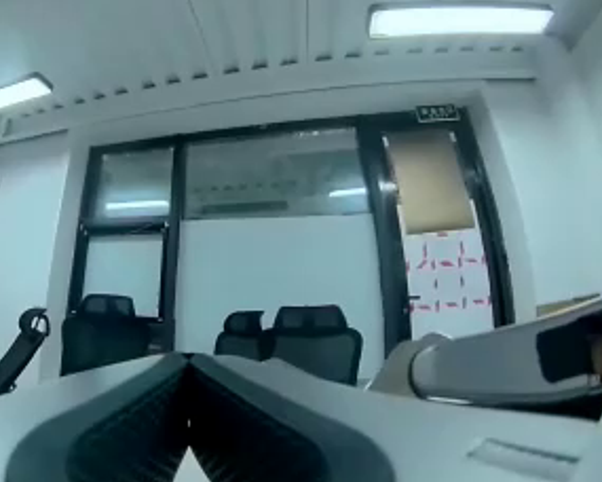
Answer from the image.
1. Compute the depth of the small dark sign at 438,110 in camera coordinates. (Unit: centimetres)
Around 231.9 centimetres
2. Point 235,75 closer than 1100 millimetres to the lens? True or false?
False
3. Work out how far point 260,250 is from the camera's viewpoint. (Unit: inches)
Around 93.2 inches
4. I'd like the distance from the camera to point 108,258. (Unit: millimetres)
Around 2257 millimetres
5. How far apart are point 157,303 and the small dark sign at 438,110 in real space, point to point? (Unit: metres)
Around 2.526 metres
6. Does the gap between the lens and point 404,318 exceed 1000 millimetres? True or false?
True
